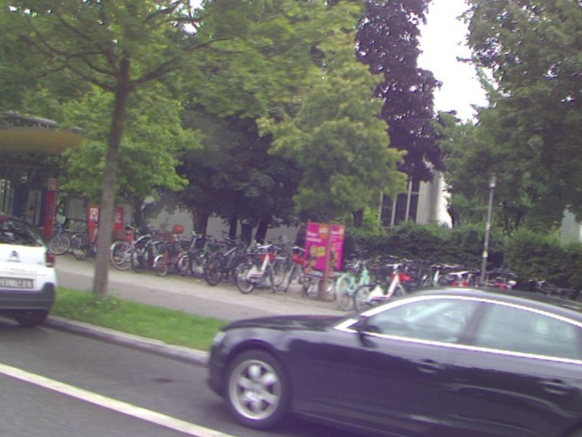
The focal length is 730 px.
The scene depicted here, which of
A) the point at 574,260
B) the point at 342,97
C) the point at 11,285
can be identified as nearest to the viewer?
the point at 11,285

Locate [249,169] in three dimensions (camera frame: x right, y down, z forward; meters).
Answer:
(-1.59, -1.81, 28.73)

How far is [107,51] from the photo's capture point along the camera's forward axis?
10876 mm

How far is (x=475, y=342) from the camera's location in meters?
5.26

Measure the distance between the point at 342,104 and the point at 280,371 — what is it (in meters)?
10.9

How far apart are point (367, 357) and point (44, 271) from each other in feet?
18.7

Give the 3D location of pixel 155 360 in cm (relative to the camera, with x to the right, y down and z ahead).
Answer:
(-160, 163, 867)

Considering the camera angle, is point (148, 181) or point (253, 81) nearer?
point (253, 81)

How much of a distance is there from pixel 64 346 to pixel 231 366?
333 centimetres

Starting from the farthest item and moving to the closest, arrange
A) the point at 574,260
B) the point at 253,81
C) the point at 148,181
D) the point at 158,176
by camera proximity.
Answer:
1. the point at 574,260
2. the point at 148,181
3. the point at 158,176
4. the point at 253,81

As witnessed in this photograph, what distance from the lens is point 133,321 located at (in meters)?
10.5

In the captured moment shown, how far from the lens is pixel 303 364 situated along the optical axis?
5.78 m

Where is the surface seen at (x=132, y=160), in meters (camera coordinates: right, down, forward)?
(-4.21, -1.46, 19.76)

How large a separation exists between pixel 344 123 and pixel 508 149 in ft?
33.8

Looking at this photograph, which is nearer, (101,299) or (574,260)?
(101,299)

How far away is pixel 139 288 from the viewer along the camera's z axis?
1540 cm

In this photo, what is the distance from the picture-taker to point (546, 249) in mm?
31735

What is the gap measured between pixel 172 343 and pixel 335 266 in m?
8.10

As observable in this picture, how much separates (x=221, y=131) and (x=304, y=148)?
40.8 ft

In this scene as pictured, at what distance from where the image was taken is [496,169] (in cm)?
2390

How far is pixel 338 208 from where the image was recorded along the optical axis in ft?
54.2

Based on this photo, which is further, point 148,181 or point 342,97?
point 148,181

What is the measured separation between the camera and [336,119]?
16.4 meters
